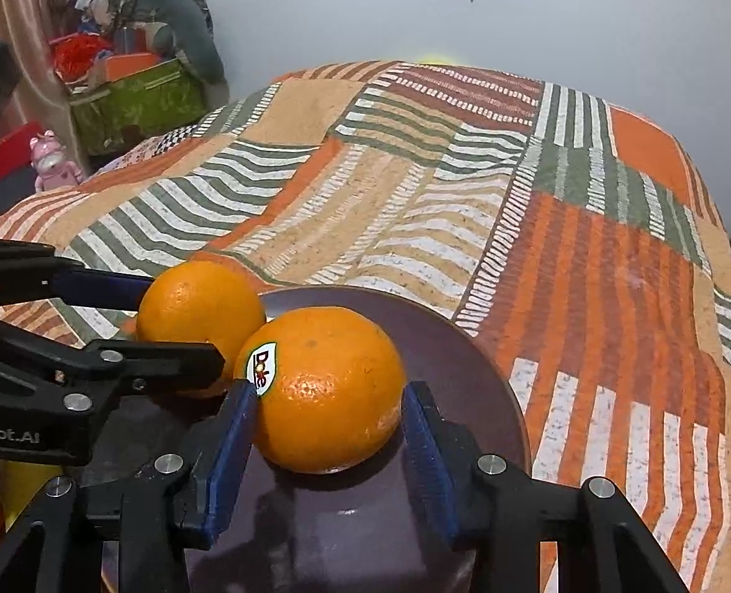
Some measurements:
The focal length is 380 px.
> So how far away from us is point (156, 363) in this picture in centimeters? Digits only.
11.3
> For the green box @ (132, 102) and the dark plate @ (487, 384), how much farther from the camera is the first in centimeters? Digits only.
91.4
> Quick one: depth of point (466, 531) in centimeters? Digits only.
6.3
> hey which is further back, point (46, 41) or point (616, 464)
point (46, 41)
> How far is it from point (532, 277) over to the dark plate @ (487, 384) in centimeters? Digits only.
11.3
